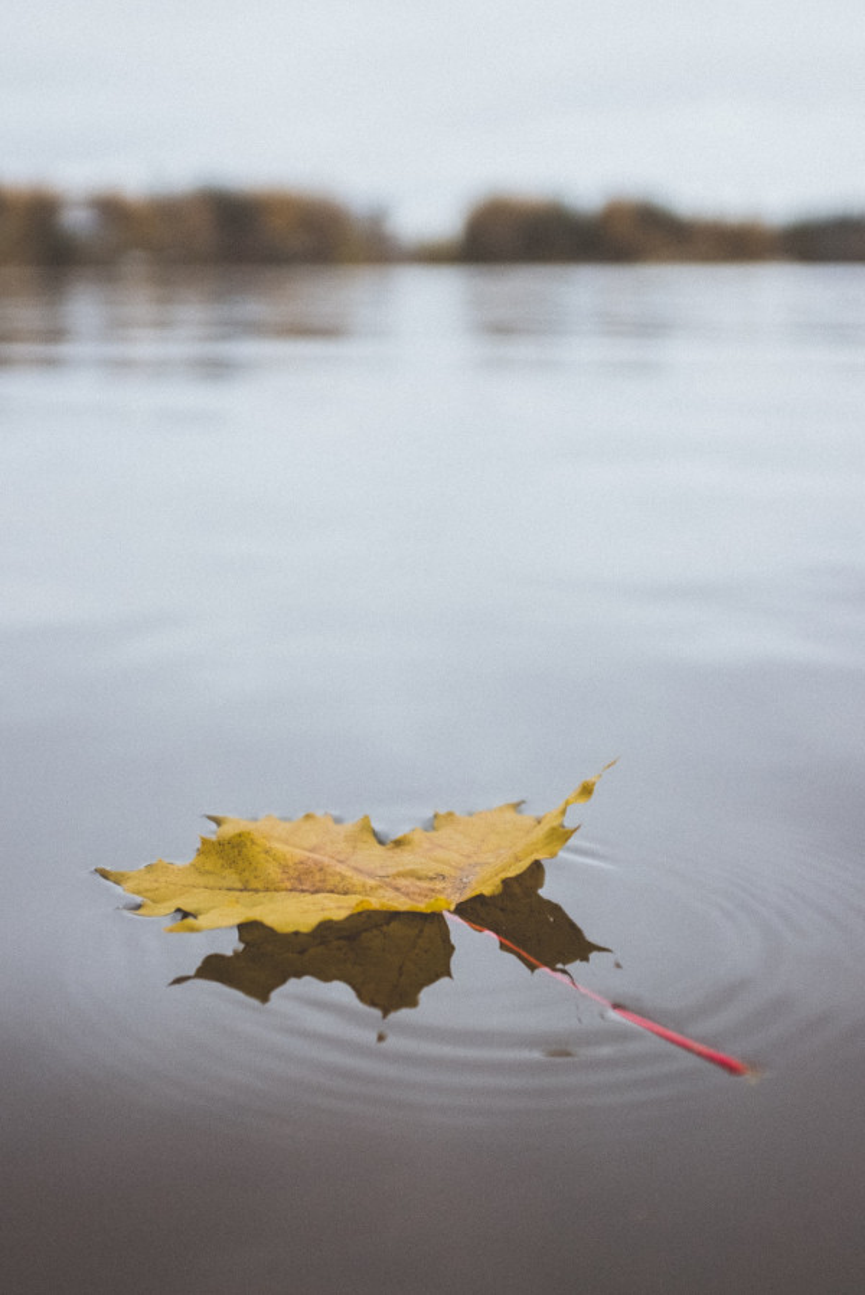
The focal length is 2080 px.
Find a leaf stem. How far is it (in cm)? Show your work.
Location: (620, 1010)
Edge pixels: (444, 915), (753, 1076)
Size in the image = sqrt((753 - 444)^2 + (1076 - 915)^2) = 348 px
True size ≈ 8.0 cm
Depth = focal length * true size / size in the image = 2080 * 8.0 / 348 = 47.8 cm
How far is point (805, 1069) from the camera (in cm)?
47.1
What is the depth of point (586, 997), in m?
0.50
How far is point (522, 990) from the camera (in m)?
0.50
